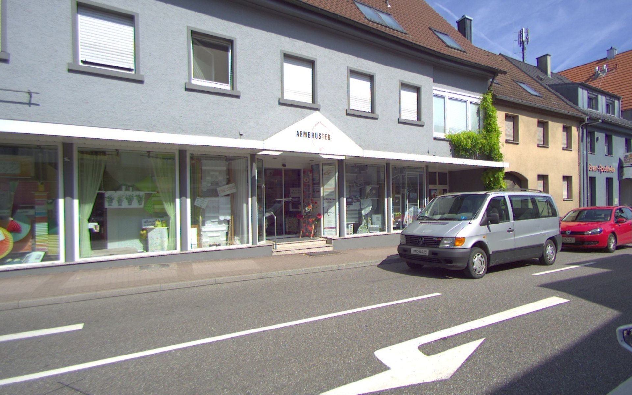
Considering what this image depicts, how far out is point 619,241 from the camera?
40.3ft

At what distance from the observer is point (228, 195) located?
9106mm

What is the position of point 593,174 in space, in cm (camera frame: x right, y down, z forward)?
(1677, -149, 1972)

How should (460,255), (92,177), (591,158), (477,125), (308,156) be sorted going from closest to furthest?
1. (460,255)
2. (92,177)
3. (308,156)
4. (477,125)
5. (591,158)

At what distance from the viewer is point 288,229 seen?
1216 cm

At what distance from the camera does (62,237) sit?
676cm

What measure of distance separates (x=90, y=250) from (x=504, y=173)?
16440mm

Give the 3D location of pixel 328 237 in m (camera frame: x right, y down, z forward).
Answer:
(0.32, 1.17, 10.34)

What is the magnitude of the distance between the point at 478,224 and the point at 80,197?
8.60 m

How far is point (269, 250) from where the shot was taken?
9120 mm

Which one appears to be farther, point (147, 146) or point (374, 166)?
point (374, 166)

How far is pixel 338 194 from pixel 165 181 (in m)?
5.10

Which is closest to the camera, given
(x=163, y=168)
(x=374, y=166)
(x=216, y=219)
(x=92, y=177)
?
(x=92, y=177)

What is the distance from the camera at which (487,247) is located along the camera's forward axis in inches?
274

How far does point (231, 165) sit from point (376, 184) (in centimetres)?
559

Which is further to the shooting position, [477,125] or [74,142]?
[477,125]

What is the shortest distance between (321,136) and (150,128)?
420 centimetres

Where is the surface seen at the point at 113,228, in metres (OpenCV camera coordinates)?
(-4.95, 0.66, 7.81)

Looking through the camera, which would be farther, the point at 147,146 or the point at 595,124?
the point at 595,124

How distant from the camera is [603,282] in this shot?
229 inches

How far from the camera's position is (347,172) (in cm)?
1166

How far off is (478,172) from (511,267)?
25.9 ft

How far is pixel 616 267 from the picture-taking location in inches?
283
